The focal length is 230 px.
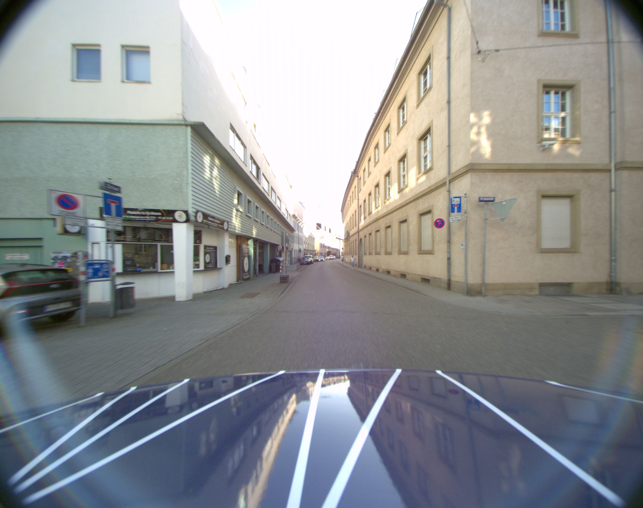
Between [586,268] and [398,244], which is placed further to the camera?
[398,244]

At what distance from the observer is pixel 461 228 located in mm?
8927

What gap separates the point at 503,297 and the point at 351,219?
3171 centimetres

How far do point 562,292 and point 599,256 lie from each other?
1.90 m

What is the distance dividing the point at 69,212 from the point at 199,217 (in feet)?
11.0

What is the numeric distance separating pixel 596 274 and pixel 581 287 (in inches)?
31.4

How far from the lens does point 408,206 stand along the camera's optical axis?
45.8 ft

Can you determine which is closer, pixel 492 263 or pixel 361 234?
pixel 492 263

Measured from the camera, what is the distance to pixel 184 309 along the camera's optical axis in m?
7.51

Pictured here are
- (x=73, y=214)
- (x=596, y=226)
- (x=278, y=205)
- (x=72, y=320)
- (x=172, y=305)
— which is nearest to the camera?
(x=73, y=214)

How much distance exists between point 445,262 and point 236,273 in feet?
38.5

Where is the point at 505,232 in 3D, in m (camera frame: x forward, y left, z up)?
(8.52, -6.88, 0.92)

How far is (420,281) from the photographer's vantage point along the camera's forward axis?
12.4 metres

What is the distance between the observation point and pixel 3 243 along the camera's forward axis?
7897 millimetres

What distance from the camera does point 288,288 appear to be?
39.3 ft

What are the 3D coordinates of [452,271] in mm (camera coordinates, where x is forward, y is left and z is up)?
(9641, -5534, -640)

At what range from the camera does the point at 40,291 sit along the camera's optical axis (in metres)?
4.82

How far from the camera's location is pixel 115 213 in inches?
240

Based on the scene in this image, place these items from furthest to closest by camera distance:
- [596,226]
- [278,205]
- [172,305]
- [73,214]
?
[278,205] → [596,226] → [172,305] → [73,214]

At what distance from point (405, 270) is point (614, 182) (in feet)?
29.8

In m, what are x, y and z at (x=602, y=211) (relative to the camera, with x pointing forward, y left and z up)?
(8.68, -10.77, 1.72)

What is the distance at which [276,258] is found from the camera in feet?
79.8

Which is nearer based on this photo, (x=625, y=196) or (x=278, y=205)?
(x=625, y=196)
